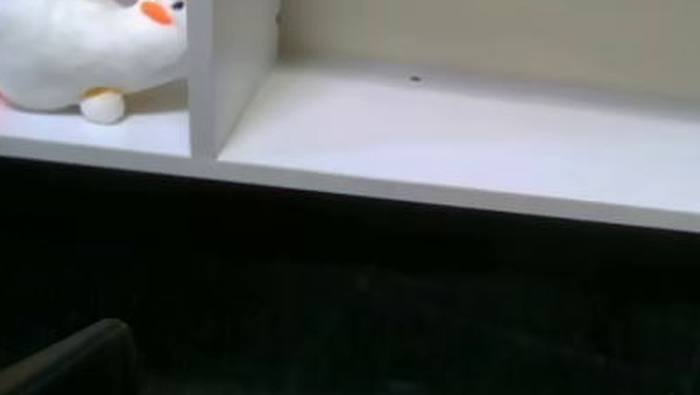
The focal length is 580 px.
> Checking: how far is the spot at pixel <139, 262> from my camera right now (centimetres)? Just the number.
37.6
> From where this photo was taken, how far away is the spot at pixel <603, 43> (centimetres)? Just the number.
44.3
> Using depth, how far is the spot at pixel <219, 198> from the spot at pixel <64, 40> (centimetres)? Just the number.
16.3
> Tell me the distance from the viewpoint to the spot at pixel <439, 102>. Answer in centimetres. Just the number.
40.0
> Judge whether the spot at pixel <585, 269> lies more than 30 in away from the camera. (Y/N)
N
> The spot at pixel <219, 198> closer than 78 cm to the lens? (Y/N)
Y
